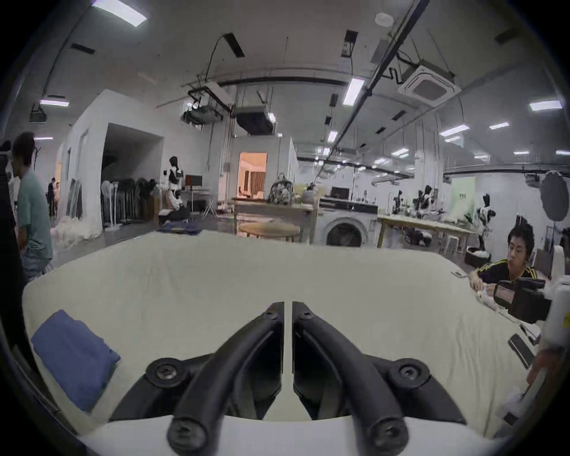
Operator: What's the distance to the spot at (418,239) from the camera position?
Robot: about 338.5 cm
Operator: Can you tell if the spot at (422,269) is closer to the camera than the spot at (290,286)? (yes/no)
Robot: no
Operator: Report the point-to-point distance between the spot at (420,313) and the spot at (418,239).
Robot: about 419.9 cm
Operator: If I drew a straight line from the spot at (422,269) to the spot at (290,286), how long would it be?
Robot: about 72.0 cm
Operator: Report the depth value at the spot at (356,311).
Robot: about 41.1 cm
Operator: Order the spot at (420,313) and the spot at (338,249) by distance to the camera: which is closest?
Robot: the spot at (420,313)
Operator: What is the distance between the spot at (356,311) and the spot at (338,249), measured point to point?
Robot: about 57.7 cm
